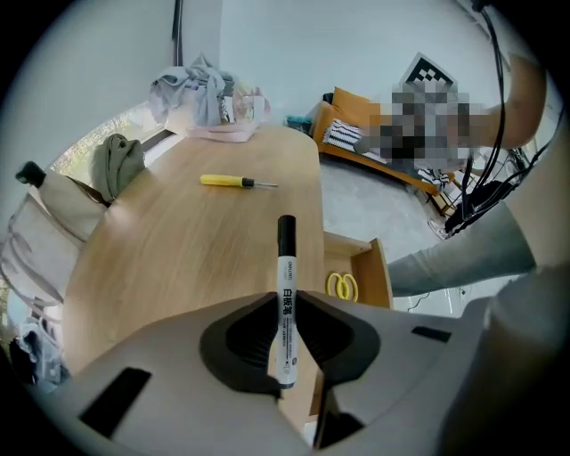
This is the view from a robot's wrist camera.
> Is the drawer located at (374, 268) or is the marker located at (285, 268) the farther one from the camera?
the drawer
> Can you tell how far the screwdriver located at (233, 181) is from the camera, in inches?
10 in
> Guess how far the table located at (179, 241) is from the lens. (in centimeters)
17 cm
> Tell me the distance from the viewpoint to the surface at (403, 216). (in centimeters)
99 cm
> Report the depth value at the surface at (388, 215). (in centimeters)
96 cm
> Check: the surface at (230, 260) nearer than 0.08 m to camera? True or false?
false
